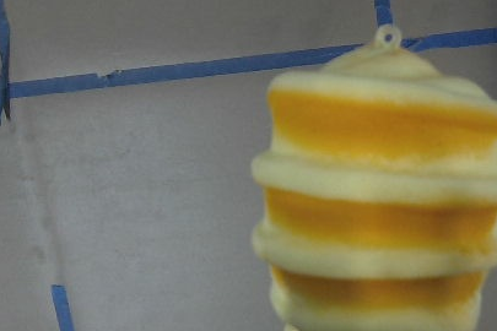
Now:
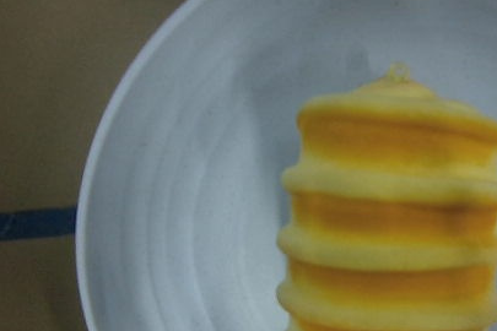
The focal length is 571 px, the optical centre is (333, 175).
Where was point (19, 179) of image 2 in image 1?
out of view
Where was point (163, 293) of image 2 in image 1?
out of view
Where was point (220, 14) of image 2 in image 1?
out of view
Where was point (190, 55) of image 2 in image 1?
out of view
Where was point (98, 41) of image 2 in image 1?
out of view
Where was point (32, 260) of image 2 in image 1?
out of view
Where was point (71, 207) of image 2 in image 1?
out of view
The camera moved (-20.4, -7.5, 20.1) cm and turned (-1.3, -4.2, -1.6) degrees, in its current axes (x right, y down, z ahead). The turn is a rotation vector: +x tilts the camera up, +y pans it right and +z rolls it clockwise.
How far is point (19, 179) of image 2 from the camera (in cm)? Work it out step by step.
Match in image 1: out of view, so can't triangulate
Estimated depth ~ 19.3 cm
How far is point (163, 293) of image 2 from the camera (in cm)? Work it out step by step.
Match in image 1: out of view, so can't triangulate
Estimated depth ~ 18.7 cm
